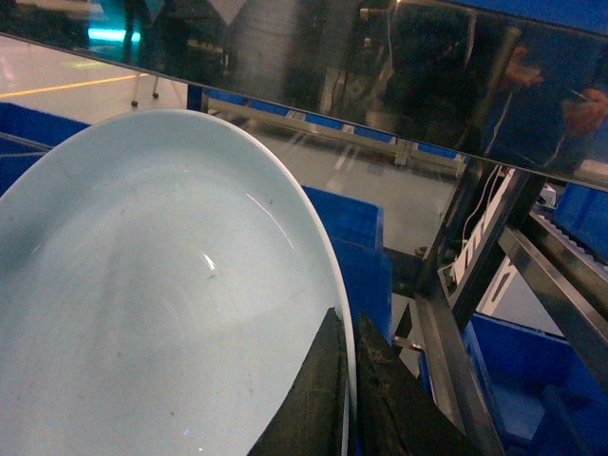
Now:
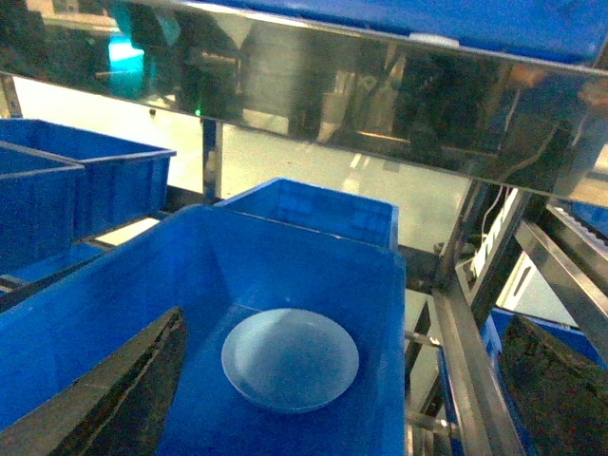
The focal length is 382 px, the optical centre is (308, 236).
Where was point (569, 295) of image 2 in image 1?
[552, 301]
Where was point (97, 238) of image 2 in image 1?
hidden
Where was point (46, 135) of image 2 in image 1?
[17, 120]
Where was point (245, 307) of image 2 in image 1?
hidden
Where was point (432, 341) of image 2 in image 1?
[413, 345]
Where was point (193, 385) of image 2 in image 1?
hidden
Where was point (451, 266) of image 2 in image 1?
[434, 270]
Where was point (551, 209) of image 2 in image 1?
[534, 216]
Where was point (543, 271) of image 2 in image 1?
[526, 276]
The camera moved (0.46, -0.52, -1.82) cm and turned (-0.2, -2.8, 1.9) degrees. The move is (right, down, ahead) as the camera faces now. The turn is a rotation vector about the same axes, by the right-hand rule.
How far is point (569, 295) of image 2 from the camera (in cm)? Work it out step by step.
Match in image 1: (552, 301)
Lens distortion: small
With the camera's turn undone = (552, 301) rotated by (0.2, 2.8, -1.9) degrees = (581, 293)
Shift in x = 581 - 569 = 12 px
Pixels from centre = 581 - 308 = 273 px
Depth = (focal length × move right - pixels from centre × move ahead) / shift = (382 × 0.46 - 273 × (-1.82)) / 12 = (175.72 - (-496.86)) / 12 = 672.58 / 12 = 56.0 cm
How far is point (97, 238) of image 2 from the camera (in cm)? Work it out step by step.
Match in image 1: hidden, so can't triangulate
Depth ≈ 89.9 cm
